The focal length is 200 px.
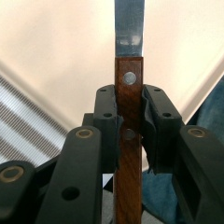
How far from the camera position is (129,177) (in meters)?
0.105

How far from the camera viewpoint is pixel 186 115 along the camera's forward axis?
20.1cm

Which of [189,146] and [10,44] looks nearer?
[189,146]

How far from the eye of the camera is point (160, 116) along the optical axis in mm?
82

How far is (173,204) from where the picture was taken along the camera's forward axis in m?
0.320

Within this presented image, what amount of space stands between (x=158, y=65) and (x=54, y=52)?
0.324 ft

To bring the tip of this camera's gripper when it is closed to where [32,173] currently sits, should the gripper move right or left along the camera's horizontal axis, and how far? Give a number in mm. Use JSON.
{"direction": "left", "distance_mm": 35}

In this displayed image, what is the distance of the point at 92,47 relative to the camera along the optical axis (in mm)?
186

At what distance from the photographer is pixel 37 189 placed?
62 mm

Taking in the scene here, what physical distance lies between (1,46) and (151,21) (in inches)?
5.45

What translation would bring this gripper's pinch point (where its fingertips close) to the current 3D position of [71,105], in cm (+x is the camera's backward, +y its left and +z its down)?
(-7.0, 4.8, -0.8)

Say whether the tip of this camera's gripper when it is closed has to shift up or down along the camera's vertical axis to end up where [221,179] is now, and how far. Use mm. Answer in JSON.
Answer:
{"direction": "down", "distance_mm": 17}

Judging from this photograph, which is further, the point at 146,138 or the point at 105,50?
the point at 105,50

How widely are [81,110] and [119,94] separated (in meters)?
0.089

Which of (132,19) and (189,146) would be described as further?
(132,19)

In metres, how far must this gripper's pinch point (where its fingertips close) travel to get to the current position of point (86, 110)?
0.081

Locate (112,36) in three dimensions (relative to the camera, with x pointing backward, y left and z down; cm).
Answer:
(-19.0, -0.1, -7.0)

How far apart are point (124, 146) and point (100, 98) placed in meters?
0.027

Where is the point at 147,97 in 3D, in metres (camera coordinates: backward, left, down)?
(-0.102, -0.018, -0.007)

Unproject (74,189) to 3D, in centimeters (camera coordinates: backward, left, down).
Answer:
(-5.4, 1.0, 2.1)

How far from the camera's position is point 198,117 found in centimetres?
26.1

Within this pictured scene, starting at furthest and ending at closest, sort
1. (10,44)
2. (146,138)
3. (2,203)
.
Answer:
(10,44)
(146,138)
(2,203)

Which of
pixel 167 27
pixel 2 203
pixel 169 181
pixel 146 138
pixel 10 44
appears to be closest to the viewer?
pixel 2 203

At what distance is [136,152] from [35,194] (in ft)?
0.185

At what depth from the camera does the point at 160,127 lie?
0.081 metres

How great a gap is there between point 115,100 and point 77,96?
0.092 m

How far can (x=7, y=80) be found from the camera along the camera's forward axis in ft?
0.525
